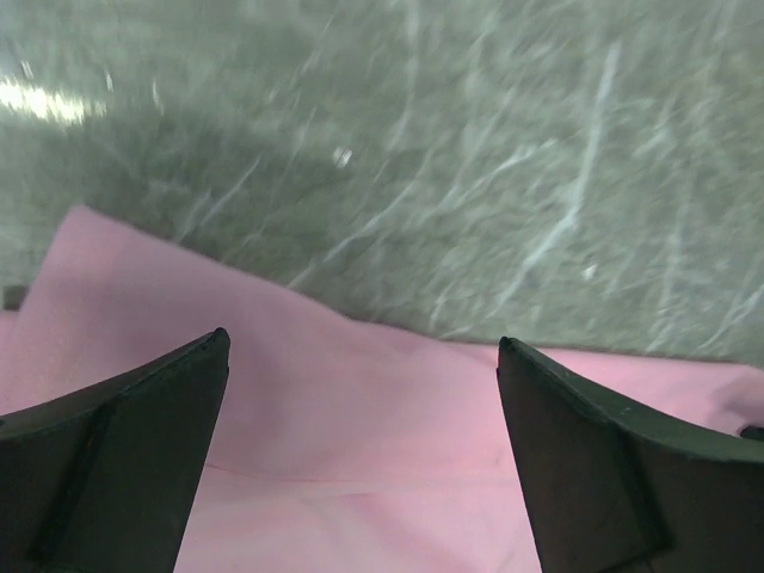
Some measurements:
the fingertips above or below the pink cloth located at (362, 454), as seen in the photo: Above.
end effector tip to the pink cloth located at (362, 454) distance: 10.5 cm.
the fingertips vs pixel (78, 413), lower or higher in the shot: Higher.
